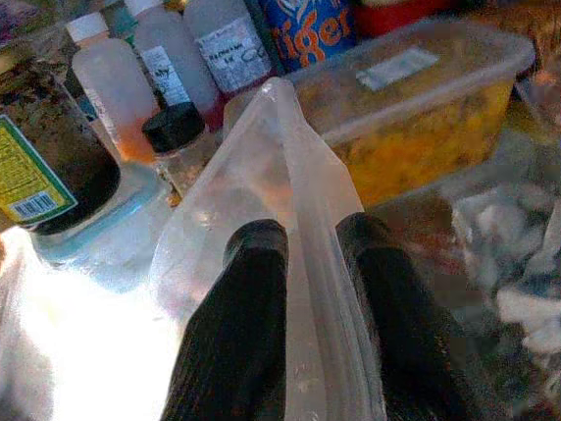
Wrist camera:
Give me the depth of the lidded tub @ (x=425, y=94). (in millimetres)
202mm
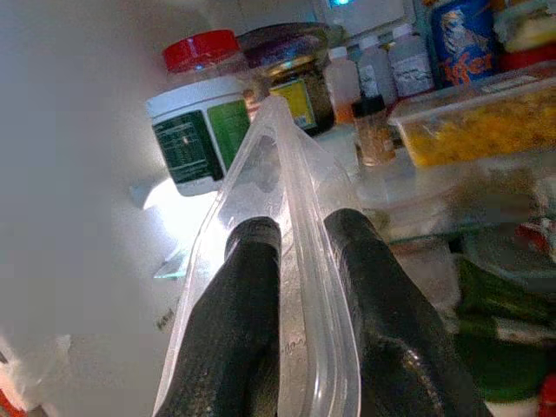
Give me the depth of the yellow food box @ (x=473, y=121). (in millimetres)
333mm
